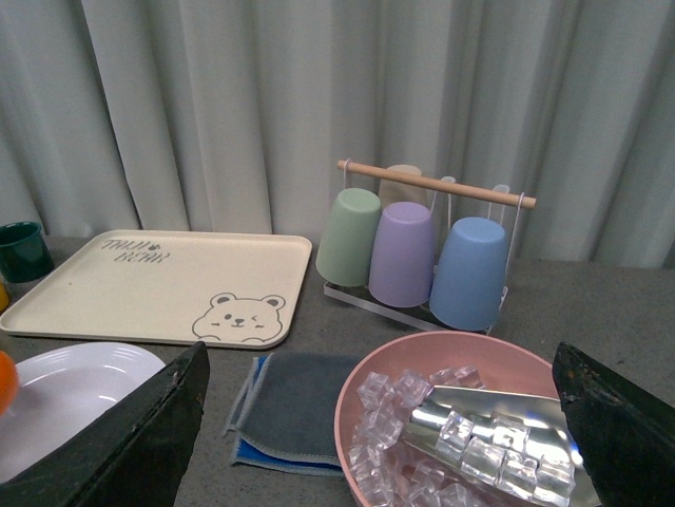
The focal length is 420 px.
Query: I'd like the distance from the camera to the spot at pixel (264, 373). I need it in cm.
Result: 44.3
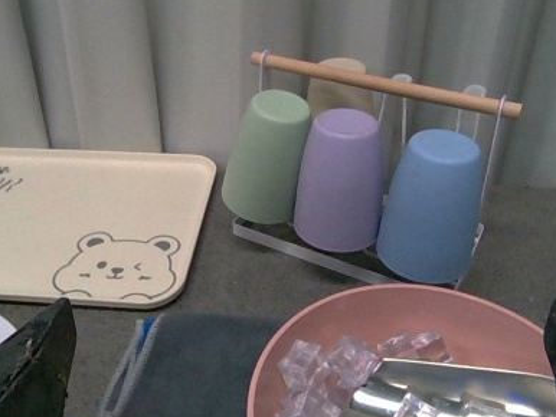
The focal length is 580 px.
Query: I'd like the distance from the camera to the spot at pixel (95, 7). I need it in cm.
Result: 59.8
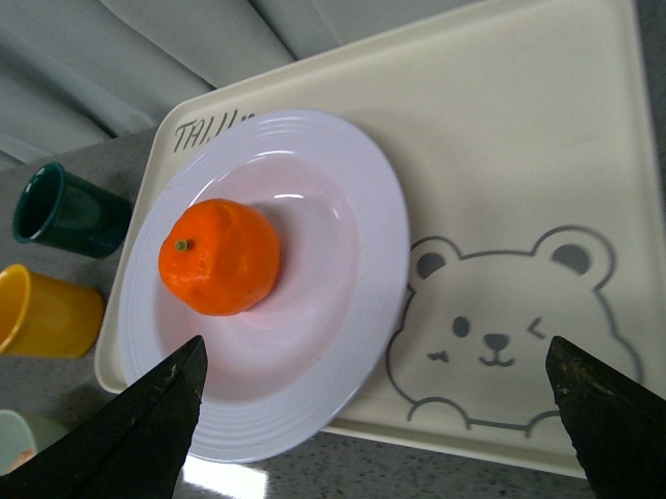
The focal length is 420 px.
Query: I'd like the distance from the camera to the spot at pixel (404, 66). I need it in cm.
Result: 28.4
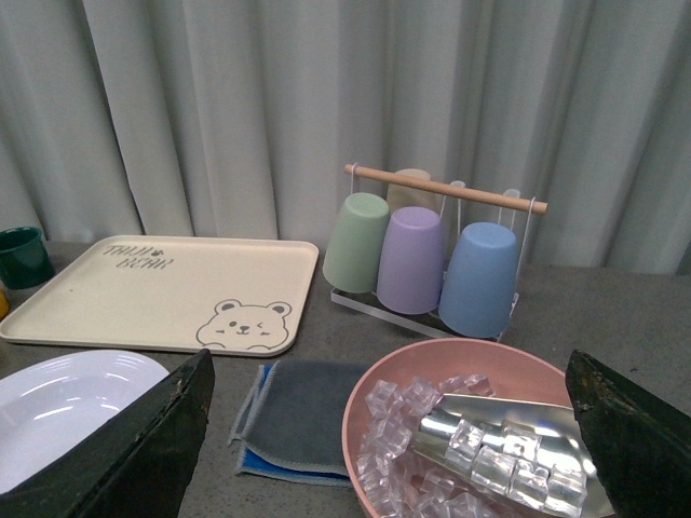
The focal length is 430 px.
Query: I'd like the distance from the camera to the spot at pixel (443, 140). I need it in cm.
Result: 61.1
